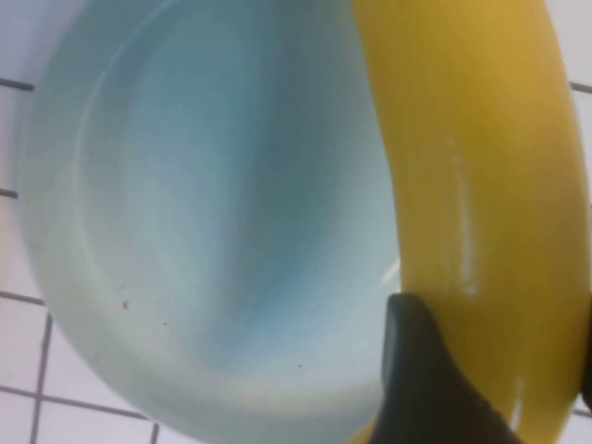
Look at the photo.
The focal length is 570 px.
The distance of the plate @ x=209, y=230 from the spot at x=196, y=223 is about 0.6 centimetres.
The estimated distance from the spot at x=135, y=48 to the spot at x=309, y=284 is 10.7 centimetres.
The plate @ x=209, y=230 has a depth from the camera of 21.6 centimetres.
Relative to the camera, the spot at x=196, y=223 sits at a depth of 21.6 centimetres.
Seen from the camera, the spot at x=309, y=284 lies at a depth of 22.0 centimetres.
